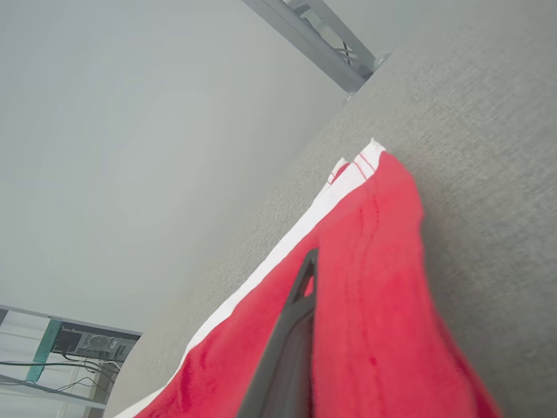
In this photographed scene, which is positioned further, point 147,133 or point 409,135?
point 147,133

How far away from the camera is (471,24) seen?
0.496 feet

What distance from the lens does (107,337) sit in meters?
1.349

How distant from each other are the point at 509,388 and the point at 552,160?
0.071 metres

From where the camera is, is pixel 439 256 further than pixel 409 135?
No

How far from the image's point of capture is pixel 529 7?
0.122 metres

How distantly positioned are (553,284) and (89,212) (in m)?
0.796

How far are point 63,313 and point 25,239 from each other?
1.043 feet

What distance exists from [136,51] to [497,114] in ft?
1.749

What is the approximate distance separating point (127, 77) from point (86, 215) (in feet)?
1.110

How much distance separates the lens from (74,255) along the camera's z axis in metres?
0.790

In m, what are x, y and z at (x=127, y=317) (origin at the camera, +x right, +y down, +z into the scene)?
(-0.467, 0.341, 0.984)

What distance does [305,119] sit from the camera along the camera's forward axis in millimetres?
571

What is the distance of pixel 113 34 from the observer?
1.602 feet

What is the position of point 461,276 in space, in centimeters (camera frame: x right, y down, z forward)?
(6.3, 2.3, 9.4)

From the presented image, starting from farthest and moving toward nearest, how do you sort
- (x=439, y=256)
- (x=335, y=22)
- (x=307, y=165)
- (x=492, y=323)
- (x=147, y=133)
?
(x=147, y=133)
(x=335, y=22)
(x=307, y=165)
(x=439, y=256)
(x=492, y=323)

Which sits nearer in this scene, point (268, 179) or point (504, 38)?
point (504, 38)

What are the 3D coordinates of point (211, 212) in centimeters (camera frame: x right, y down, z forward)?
(-15.0, 0.8, 71.3)

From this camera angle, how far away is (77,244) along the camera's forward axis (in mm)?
767

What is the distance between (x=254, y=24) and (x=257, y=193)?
12.48 inches

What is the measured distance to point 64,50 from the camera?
19.77 inches

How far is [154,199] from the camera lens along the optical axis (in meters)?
0.688

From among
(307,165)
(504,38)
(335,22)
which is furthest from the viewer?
(335,22)
